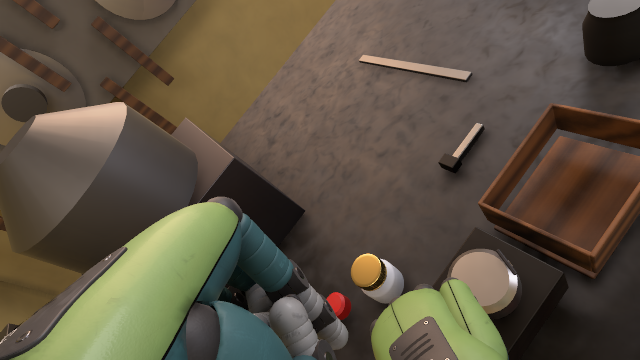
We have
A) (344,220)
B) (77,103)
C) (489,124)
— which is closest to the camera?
(489,124)

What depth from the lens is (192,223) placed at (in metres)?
0.114

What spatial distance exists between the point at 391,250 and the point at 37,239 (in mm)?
501

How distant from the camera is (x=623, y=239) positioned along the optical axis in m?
0.401

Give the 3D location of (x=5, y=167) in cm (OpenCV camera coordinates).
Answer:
(-43.0, -1.7, 48.8)

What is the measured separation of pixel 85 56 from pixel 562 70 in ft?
5.243

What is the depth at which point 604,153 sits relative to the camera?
1.472 feet

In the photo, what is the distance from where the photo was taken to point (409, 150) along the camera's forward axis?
0.641 metres

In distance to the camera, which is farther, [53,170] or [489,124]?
[489,124]

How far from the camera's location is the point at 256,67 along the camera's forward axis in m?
2.050

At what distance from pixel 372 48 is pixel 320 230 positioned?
47.6 cm

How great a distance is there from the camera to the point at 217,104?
2.001m

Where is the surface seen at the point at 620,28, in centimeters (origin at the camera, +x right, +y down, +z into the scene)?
(38.9, -19.6, 46.2)

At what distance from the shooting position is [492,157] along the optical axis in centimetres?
54.2

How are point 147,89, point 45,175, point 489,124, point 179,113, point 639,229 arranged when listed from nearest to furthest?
point 639,229
point 45,175
point 489,124
point 147,89
point 179,113

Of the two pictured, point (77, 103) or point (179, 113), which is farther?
point (179, 113)

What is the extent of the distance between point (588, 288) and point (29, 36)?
5.755ft

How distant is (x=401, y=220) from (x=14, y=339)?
1.773ft

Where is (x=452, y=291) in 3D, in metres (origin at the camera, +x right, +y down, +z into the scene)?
(0.084, 0.071, 0.227)

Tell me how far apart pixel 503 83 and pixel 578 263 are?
1.092ft

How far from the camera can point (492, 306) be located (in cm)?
34.5

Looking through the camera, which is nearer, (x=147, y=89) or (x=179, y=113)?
(x=147, y=89)

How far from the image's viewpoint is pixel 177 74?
1.826 meters
